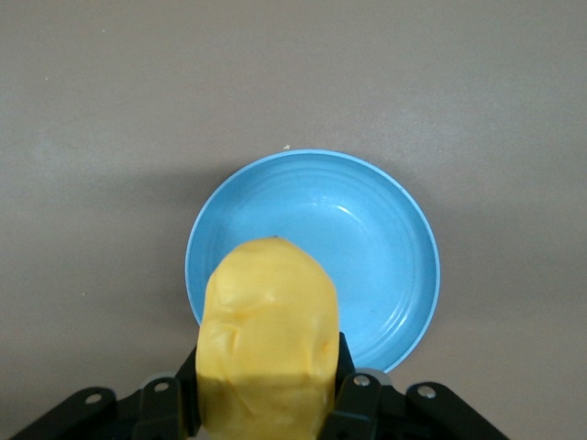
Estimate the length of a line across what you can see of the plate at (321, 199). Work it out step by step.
Actual span ~ 19.0 cm
Edges: (197, 217), (438, 284)
Apparent span = sqrt((438 - 197)**2 + (284 - 217)**2) = 250 px
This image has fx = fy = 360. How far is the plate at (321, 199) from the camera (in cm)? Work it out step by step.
Depth = focal length * actual span / apparent span = 360 * 19.0 / 250 = 27.4 cm
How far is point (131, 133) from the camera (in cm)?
29.7
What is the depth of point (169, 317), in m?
0.319
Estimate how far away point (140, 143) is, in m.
0.298
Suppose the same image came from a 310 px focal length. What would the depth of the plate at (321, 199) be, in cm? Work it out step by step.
Depth = focal length * actual span / apparent span = 310 * 19.0 / 250 = 23.6 cm
